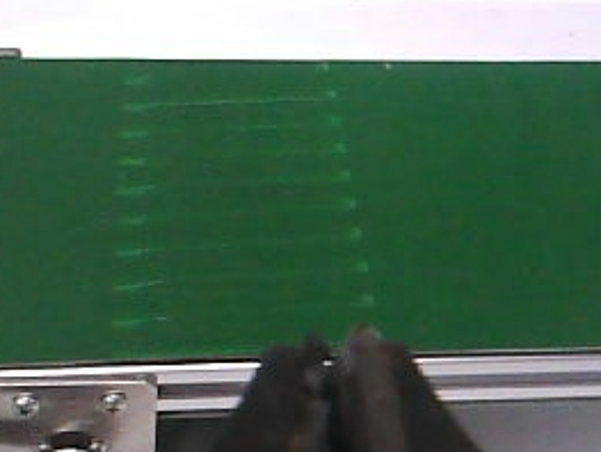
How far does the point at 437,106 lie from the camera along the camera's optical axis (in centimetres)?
42.5

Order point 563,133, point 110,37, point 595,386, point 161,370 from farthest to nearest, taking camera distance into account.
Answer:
1. point 110,37
2. point 563,133
3. point 595,386
4. point 161,370

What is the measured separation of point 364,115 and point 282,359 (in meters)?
0.310

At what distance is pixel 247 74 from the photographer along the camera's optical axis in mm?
430

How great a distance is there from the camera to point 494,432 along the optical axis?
0.407m

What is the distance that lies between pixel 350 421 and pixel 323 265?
9.98 inches

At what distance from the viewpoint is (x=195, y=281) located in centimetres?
35.4

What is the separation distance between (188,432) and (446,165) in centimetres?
13.0

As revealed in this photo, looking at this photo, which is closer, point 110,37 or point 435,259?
point 435,259

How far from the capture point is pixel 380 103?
42.4 centimetres

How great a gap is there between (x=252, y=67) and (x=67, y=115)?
74 millimetres

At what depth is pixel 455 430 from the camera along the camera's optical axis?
0.317 feet

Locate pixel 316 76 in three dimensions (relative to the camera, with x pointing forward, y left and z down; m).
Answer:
(0.432, -0.006, -0.058)

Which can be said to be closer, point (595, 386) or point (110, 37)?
point (595, 386)

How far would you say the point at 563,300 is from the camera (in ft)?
1.175

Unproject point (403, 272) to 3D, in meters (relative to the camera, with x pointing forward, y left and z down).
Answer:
(0.363, -0.033, 0.015)

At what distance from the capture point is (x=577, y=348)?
1.133 ft

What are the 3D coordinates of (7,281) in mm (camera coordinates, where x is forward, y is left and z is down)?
(348, 89, 17)

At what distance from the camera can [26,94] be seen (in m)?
0.412

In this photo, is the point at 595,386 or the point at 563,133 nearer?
the point at 595,386

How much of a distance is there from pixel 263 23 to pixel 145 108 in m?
0.179

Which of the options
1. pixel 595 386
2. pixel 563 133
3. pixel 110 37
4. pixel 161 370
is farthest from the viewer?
pixel 110 37

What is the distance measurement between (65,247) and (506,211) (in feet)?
0.487
